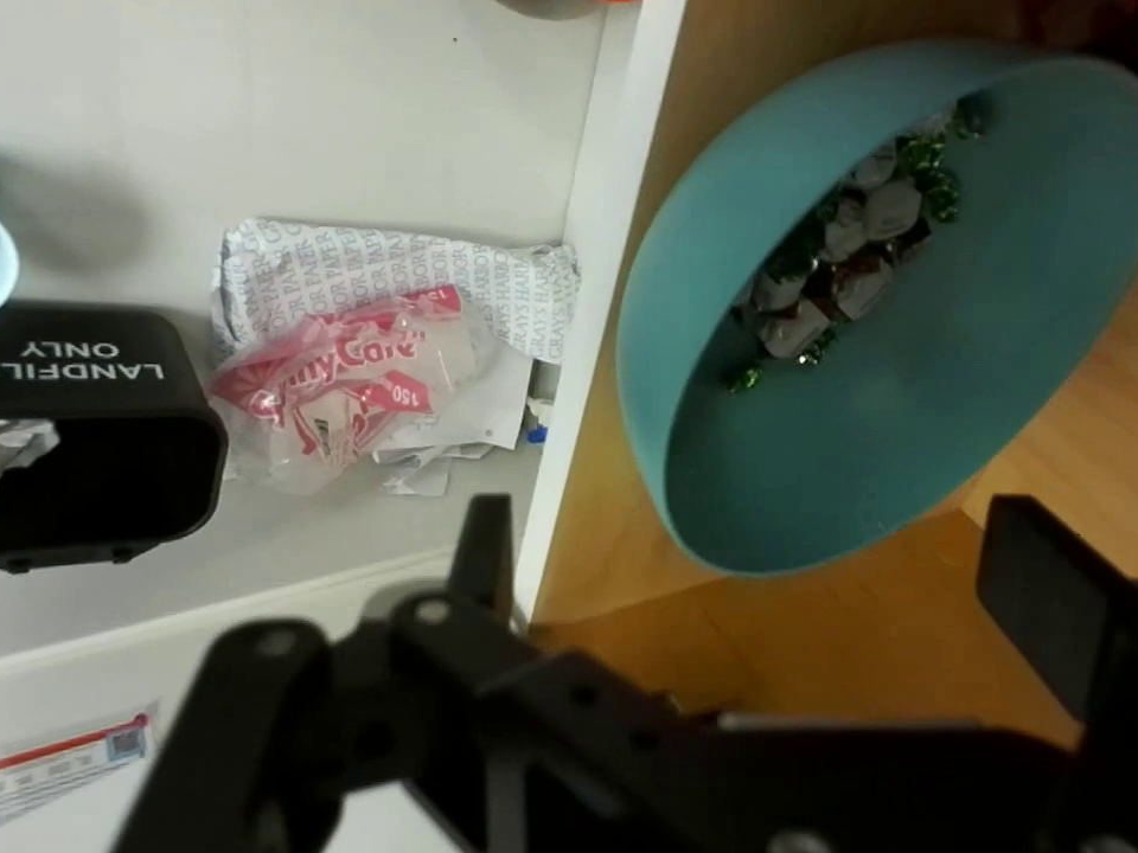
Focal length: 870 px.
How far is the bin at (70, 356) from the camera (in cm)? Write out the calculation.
Physical size ≈ 20.0 cm
Edges: (63, 302), (63, 565)
Size in pixels = 565 - 302 = 263 px
Distance = focal length * physical size / size in pixels = 870 * 20.0 / 263 = 66.2 cm
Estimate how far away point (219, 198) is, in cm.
69.6
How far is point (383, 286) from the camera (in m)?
0.768
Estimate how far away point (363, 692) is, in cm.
11.1
